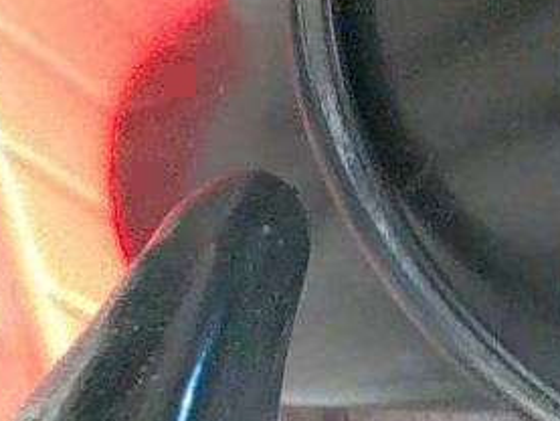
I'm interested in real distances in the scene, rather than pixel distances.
(1) Work out how far pixel (83, 284) is from pixel (41, 337).
Solution: The distance is about 2.8cm.
(2) Which one's further back, pixel (114, 71) or pixel (439, 316)?
Solution: That would be pixel (114, 71).
(3) So how far away from us is pixel (229, 239) in this picture?
Solution: Close to 8.0cm.
(4) What's the distance from my viewpoint to pixel (83, 284)?
Solution: 36.2cm.
(5) Which object lies further away from the lens, pixel (41, 337) or pixel (211, 399)?
Solution: Pixel (41, 337) is more distant.
(6) How far back from the lens is pixel (108, 7)?
Solution: Its depth is about 40.4cm.
